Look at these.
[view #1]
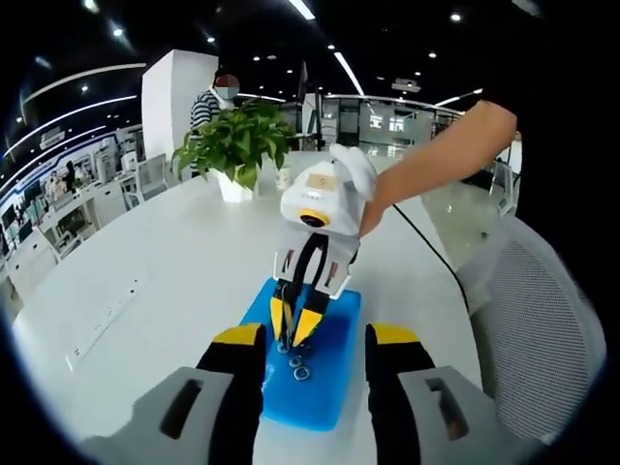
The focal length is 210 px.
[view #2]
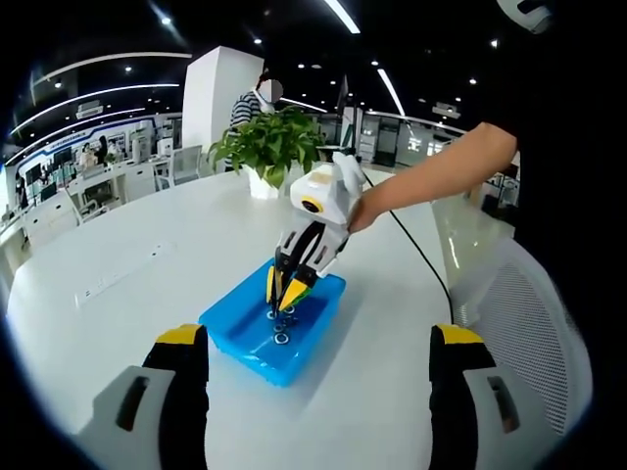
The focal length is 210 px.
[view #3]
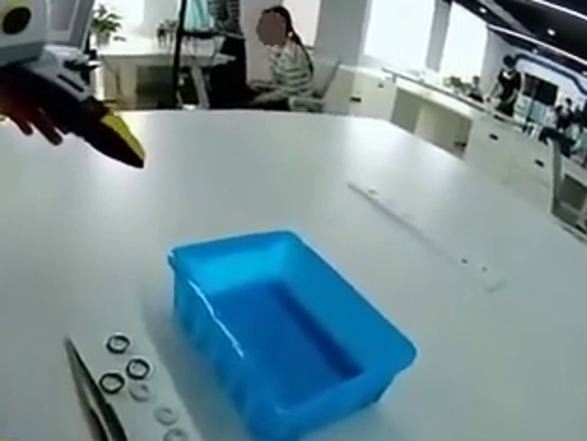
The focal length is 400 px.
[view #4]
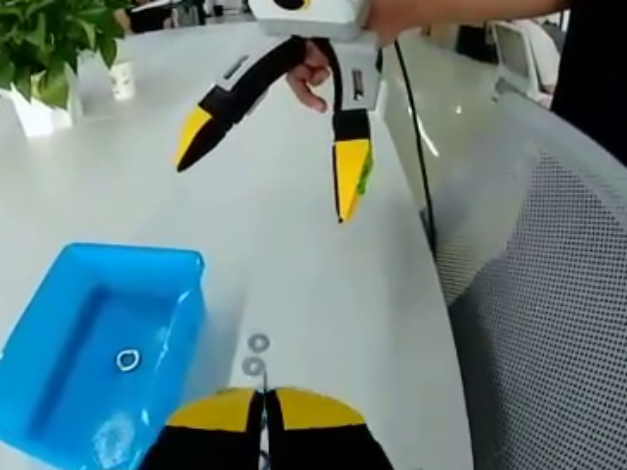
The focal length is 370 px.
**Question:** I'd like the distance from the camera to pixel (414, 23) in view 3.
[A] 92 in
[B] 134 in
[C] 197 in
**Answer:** C

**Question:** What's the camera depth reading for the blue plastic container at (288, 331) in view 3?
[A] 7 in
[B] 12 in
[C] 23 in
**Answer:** B

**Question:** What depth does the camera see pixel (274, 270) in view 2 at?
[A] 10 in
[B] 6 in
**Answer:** A

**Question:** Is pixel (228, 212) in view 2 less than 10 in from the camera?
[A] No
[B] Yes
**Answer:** A

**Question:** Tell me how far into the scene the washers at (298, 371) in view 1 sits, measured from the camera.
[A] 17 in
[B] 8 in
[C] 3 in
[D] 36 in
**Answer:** B

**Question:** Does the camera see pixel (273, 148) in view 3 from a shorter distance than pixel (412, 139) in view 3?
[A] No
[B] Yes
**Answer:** B

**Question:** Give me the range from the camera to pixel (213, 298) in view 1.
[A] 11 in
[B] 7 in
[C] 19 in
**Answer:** A

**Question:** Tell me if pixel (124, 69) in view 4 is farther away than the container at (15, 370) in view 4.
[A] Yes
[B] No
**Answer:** A

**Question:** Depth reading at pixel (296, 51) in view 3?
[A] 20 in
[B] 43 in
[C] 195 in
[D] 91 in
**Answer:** D

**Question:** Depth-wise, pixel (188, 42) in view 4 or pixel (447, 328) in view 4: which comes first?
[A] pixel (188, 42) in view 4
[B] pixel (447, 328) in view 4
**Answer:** B

